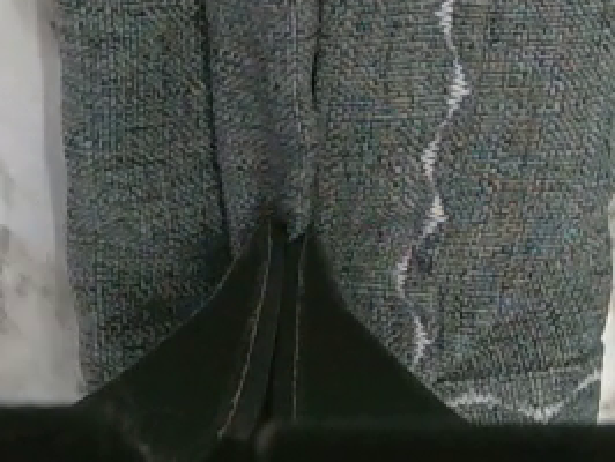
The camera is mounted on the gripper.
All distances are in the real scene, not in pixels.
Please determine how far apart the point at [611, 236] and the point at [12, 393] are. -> About 11.5 cm.
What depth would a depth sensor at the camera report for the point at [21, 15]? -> About 13.4 cm.
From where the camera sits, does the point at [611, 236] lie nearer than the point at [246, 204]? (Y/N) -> N.
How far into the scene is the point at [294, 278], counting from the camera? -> About 12.2 cm.
